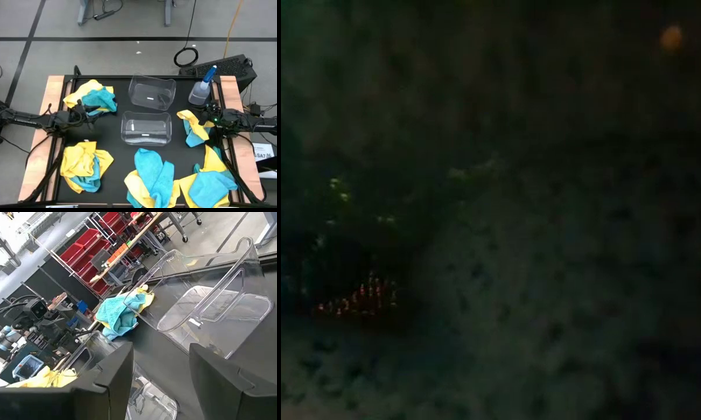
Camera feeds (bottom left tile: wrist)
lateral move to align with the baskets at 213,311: Right by 8.5 cm
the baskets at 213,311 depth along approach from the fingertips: 15.1 cm
